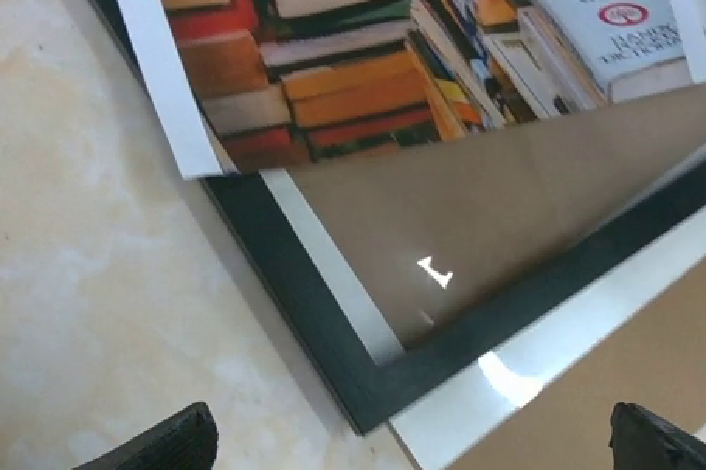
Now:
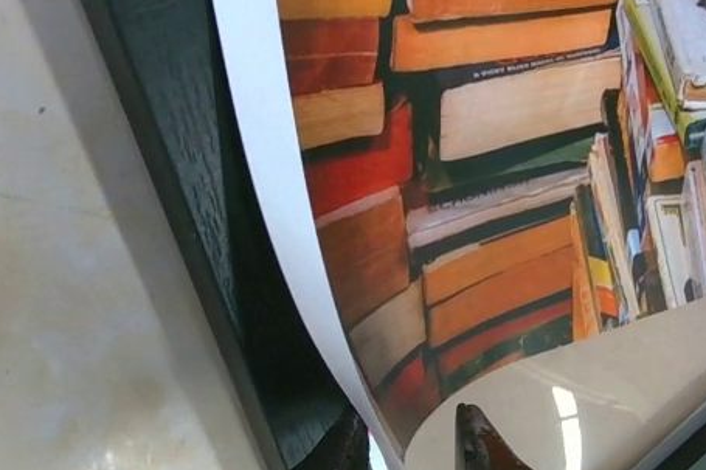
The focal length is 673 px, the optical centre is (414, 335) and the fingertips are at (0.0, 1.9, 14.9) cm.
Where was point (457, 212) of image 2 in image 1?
[303, 46]
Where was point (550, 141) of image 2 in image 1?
[372, 4]
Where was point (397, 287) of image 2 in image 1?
[257, 85]
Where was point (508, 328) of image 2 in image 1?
[375, 125]
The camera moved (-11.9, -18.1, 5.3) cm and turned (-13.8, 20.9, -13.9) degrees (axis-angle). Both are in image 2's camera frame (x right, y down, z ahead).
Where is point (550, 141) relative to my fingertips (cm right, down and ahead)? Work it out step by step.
Same point in image 1: (372, 4)
Lens distortion: small
Corrected for the turn = (372, 4) rotated by (13.8, -20.9, 13.9) degrees = (208, -303)
Disparity in y = -303 - 141 = -444 px
Pixels from centre = -303 - 335 = -638 px
Depth = (focal length · move down - pixels from centre · move ahead) / disparity = (673 · (-18.1) - (-638) · 5.3) / (-444) = (-12181.3 - (-3381.4)) / (-444) = -8799.9 / (-444) = 19.8 cm
Right of the camera = (x - centre x) · depth / focal length = (550 - 414) · 19.8 / 673 = 4.0 cm
Down from the camera = (y - centre y) · depth / focal length = (141 - 335) · 19.8 / 673 = -5.7 cm
Offset = (right, down, depth) - fingertips = (4.0, -5.7, 19.8) - (0.0, 1.9, 14.9) = (4.0, -7.6, 4.9) cm
Between the fingers? no
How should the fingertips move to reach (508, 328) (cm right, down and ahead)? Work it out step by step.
Same point in image 1: (375, 125)
Lens distortion: small
Corrected for the turn = (375, 125) rotated by (13.8, -20.9, 13.9) degrees = (180, -137)
Disparity in y = -137 - 328 = -465 px
Pixels from centre = -137 - 335 = -472 px
Depth = (focal length · move down - pixels from centre · move ahead) / disparity = (673 · (-18.1) - (-472) · 5.3) / (-465) = (-12181.3 - (-2501.6)) / (-465) = -9679.7 / (-465) = 20.8 cm
Right of the camera = (x - centre x) · depth / focal length = (508 - 414) · 20.8 / 673 = 2.9 cm
Down from the camera = (y - centre y) · depth / focal length = (328 - 335) · 20.8 / 673 = -0.2 cm
Offset = (right, down, depth) - fingertips = (2.9, -0.2, 20.8) - (0.0, 1.9, 14.9) = (2.9, -2.1, 5.9) cm
Between the fingers? no
